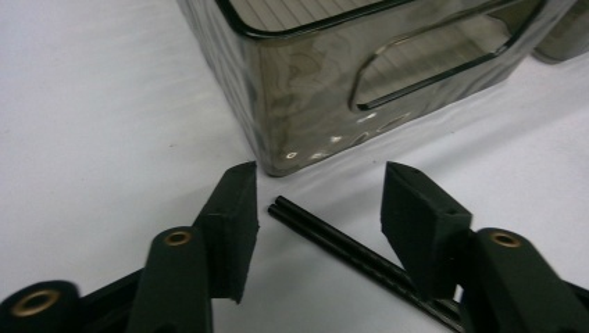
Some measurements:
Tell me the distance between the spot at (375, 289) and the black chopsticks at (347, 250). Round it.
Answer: 0.02 m
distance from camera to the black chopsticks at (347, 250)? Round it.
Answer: 0.12 m
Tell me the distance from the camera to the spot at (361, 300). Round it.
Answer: 0.11 m
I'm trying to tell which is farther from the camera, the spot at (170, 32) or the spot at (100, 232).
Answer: the spot at (170, 32)
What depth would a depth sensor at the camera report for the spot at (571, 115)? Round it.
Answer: 0.16 m
